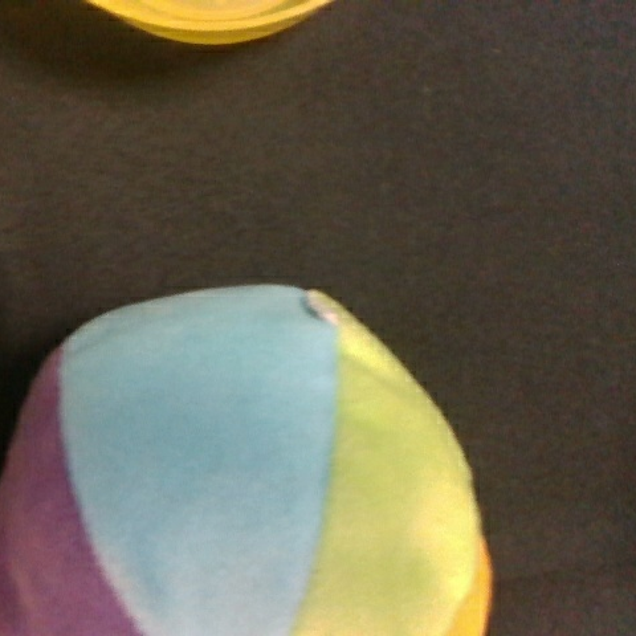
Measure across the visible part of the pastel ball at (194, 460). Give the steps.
True span ≈ 9.5 cm
Edge pixels: (7, 460), (464, 460)
Span in the image = 464 - 7 = 457 px
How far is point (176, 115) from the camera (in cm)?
23.0
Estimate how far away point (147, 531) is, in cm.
13.1
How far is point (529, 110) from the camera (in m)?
0.229
